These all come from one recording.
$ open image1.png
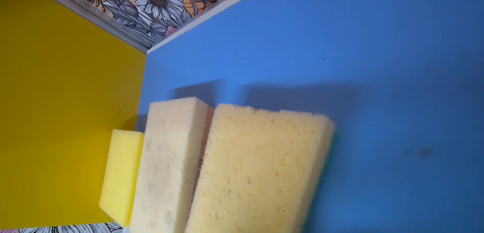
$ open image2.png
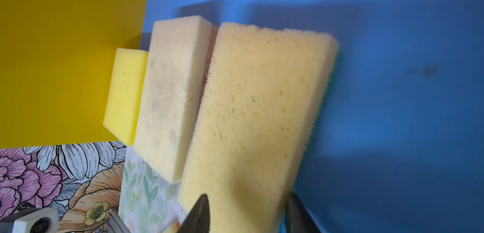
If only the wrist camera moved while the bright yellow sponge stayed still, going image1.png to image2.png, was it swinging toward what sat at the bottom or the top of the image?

The bottom

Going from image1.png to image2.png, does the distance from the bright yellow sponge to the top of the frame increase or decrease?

Decrease

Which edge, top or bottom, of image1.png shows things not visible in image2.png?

Top

